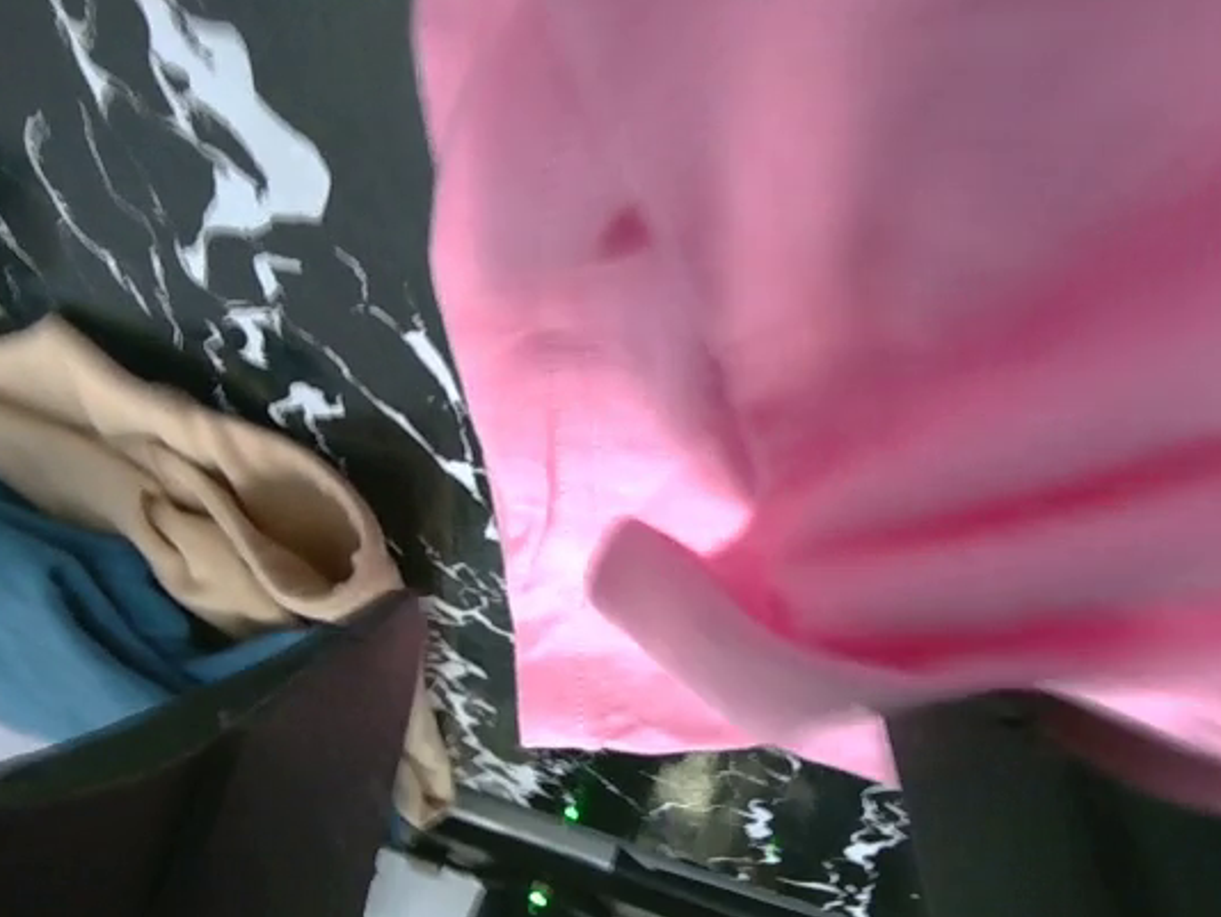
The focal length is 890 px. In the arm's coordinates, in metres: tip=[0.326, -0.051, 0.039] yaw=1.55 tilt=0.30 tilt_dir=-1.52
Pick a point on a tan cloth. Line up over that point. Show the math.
Tan cloth: pixel (248, 527)
Where the gripper would land: (680, 524)
Offset right in the image ≈ -0.100 m
Offset up in the image ≈ -0.035 m
Image right, in the arm's axes = (cos(yaw), sin(yaw)) = (cos(1.55), sin(1.55)) = (0.021, 1.000)
Image up, in the arm's axes = (-sin(yaw), cos(yaw)) = (-1.000, 0.021)
Move = offset right * image right + offset up * image up = -0.100 * (0.021, 1.000) + (-0.035) * (-1.000, 0.021) = (0.033, -0.101) m
New position = tip + move = (0.326, -0.051) + (0.033, -0.101) = (0.359, -0.152) m
Distance to move = sqrt(0.033^2 + (-0.101)^2) = 0.106 m
Lined up before the move (within 0.02 m)? 0.106 >= 0.02, so no
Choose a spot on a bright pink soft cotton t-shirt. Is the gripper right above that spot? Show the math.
Bright pink soft cotton t-shirt: pixel (913, 298)
Where the gripper would land: (680, 524)
Offset right in the image ≈ 0.029 m
Offset up in the image ≈ 0.057 m
Image right, in the arm's axes = (cos(yaw), sin(yaw)) = (cos(1.55), sin(1.55)) = (0.021, 1.000)
Image up, in the arm's axes = (-sin(yaw), cos(yaw)) = (-1.000, 0.021)
Move = offset right * image right + offset up * image up = 0.029 * (0.021, 1.000) + 0.057 * (-1.000, 0.021) = (-0.056, 0.030) m
New position = tip + move = (0.326, -0.051) + (-0.056, 0.030) = (0.270, -0.021) m
Distance to move = sqrt((-0.056)^2 + 0.030^2) = 0.064 m
Lined up (within 0.02 m)? 0.064 >= 0.02, so no
